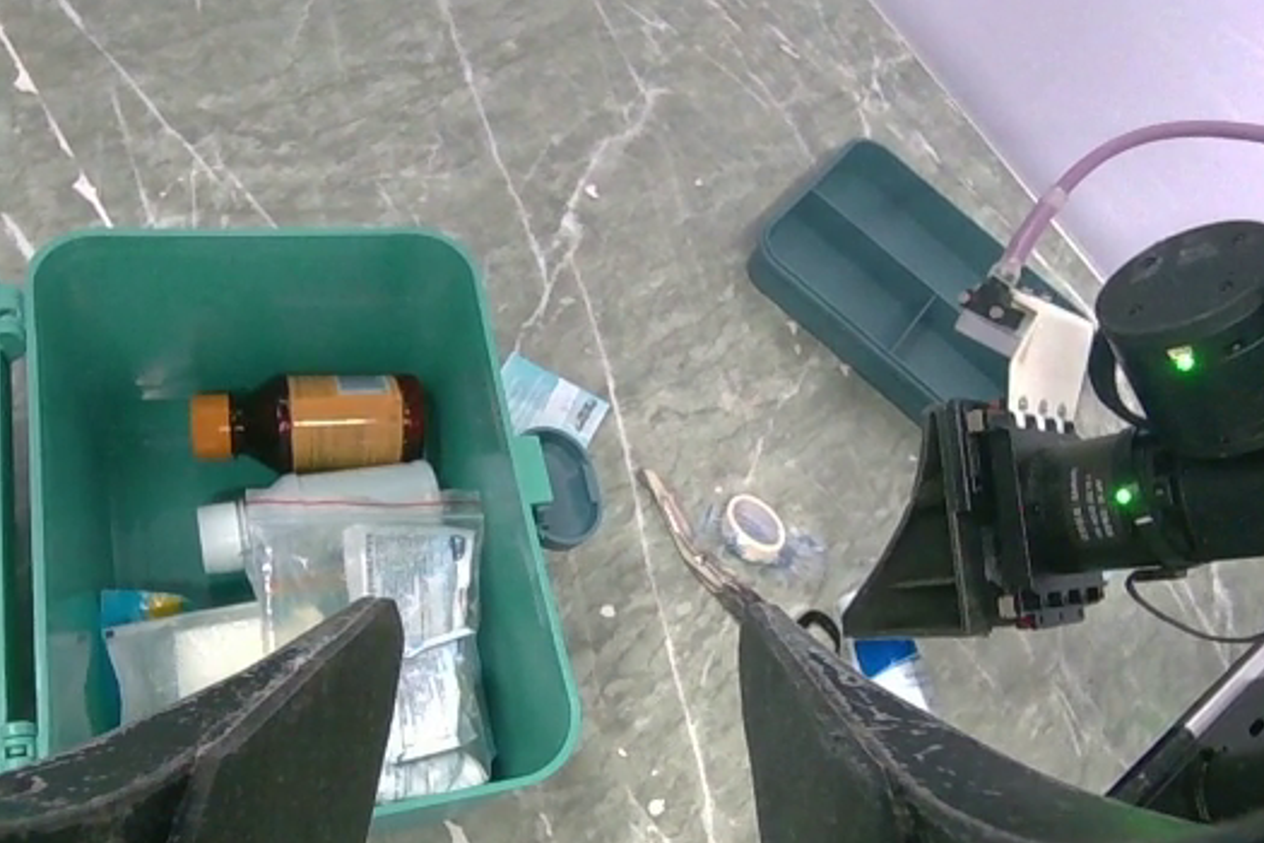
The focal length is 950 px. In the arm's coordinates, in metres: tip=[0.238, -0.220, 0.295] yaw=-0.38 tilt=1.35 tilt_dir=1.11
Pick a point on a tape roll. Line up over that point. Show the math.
Tape roll: pixel (754, 528)
Going straight down, the gripper lands at: (449, 799)
Gap right in the picture ≈ 0.161 m
Gap up in the picture ≈ 0.162 m
Picture right, in the arm's axes = (cos(yaw), sin(yaw)) = (cos(-0.38), sin(-0.38)) = (0.929, -0.371)
Picture up, in the arm's axes = (-sin(yaw), cos(yaw)) = (0.371, 0.929)
Move = gap right × picture right + gap up × picture up = 0.161 × (0.929, -0.371) + 0.162 × (0.371, 0.929) = (0.210, 0.091) m
New position = tip + move = (0.238, -0.220) + (0.210, 0.091) = (0.448, -0.129) m
Distance to move = √(0.210² + 0.091²) = 0.229 m
Already lined up (within 0.02 m)? 0.229 ≥ 0.02, so no
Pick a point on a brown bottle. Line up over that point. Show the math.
Brown bottle: pixel (294, 422)
Going straight down, the gripper lands at: (449, 799)
Gap right in the picture ≈ -0.068 m
Gap up in the picture ≈ 0.165 m
Picture right, in the arm's axes = (cos(yaw), sin(yaw)) = (cos(-0.38), sin(-0.38)) = (0.929, -0.371)
Picture up, in the arm's axes = (-sin(yaw), cos(yaw)) = (0.371, 0.929)
Move = gap right × picture right + gap up × picture up = -0.068 × (0.929, -0.371) + 0.165 × (0.371, 0.929) = (-0.002, 0.179) m
New position = tip + move = (0.238, -0.220) + (-0.002, 0.179) = (0.236, -0.041) m
Distance to move = √((-0.002)² + 0.179²) = 0.179 m
Already lined up (within 0.02 m)? 0.179 ≥ 0.02, so no
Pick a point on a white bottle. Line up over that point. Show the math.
White bottle: pixel (379, 482)
Going straight down, the gripper lands at: (449, 799)
Gap right in the picture ≈ -0.030 m
Gap up in the picture ≈ 0.144 m
Picture right, in the arm's axes = (cos(yaw), sin(yaw)) = (cos(-0.38), sin(-0.38)) = (0.929, -0.371)
Picture up, in the arm's axes = (-sin(yaw), cos(yaw)) = (0.371, 0.929)
Move = gap right × picture right + gap up × picture up = -0.030 × (0.929, -0.371) + 0.144 × (0.371, 0.929) = (0.026, 0.145) m
New position = tip + move = (0.238, -0.220) + (0.026, 0.145) = (0.264, -0.075) m
Distance to move = √(0.026² + 0.145²) = 0.147 m
Already lined up (within 0.02 m)? 0.147 ≥ 0.02, so no
